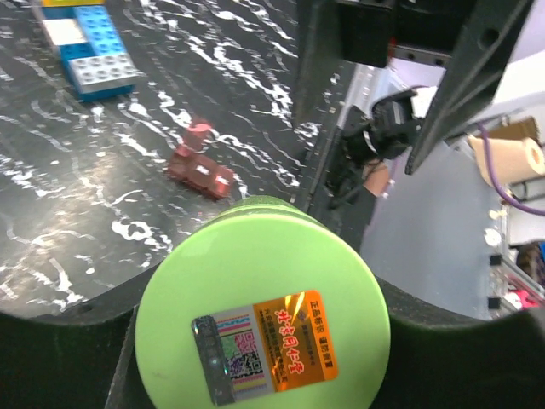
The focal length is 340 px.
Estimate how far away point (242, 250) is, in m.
0.062
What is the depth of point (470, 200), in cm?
80.7
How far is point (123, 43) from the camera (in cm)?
44.2
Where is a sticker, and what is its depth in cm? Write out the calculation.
Pixel: (269, 347)
Opposite edges: (202, 363), (329, 333)
Span in pixels = √((329 − 202)² + (363 − 333)²) = 130 px
Real span ≈ 2.5 cm
Distance from the camera = focal length × real span ÷ span in pixels = 340 × 2.5 ÷ 130 = 6.5 cm
